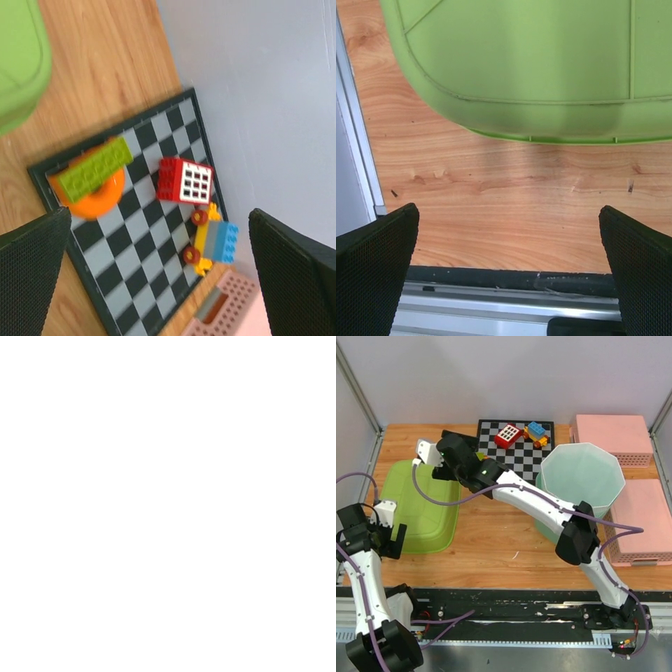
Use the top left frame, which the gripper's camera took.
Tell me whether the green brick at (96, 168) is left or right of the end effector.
left
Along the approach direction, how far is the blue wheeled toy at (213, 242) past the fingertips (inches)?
6.2 in
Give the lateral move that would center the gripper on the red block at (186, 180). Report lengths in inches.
right 1.1 in
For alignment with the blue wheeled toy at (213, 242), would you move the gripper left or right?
right
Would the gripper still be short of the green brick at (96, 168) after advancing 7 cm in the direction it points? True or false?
true
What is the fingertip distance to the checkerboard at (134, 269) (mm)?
312 mm
